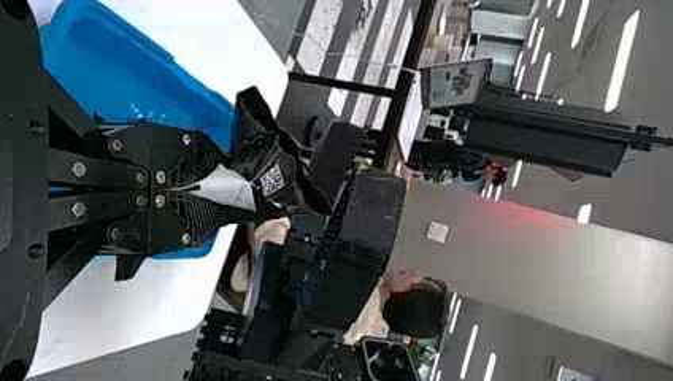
### which is deeper the surface at (415, 43) or the surface at (223, 45)
surface at (415, 43)

### which is deeper the surface at (84, 280) or the surface at (457, 267)
surface at (457, 267)

### which is deeper the surface at (170, 76) or the surface at (280, 37)
surface at (280, 37)

### Tell me how far into the scene the surface at (454, 194) sits, measured from the camera. [metres] A rough figure will do. Just the number.
2.3

### Distance, the surface at (457, 267) to the surface at (170, 76)? [metres] A rough figure will do. Just the number.
2.1

